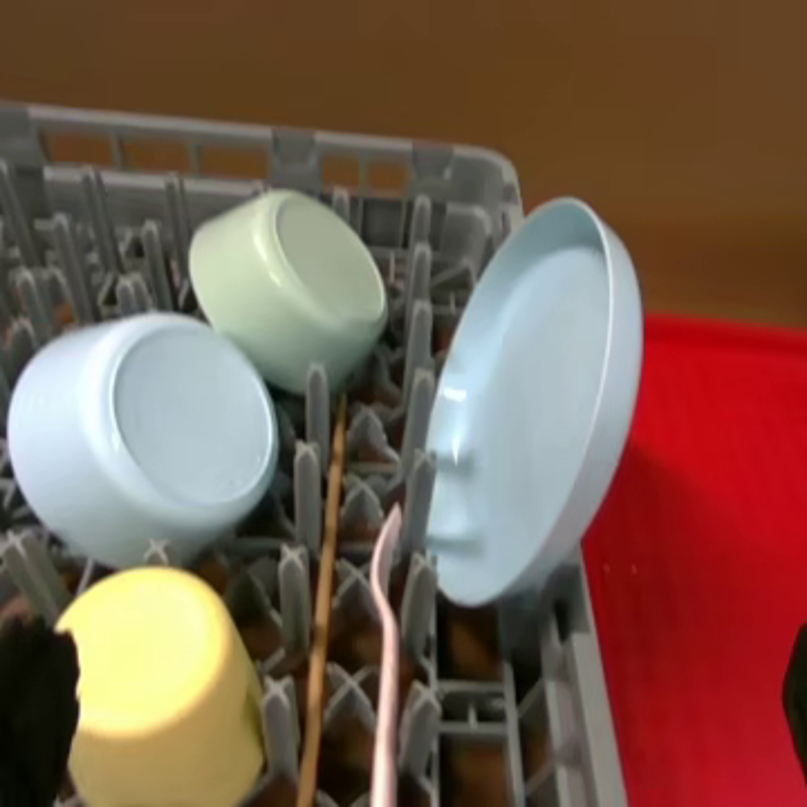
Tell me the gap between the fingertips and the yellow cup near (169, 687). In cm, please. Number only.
15.5
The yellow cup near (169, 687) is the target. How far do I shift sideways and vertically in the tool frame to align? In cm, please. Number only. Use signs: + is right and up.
-7.9, -10.0
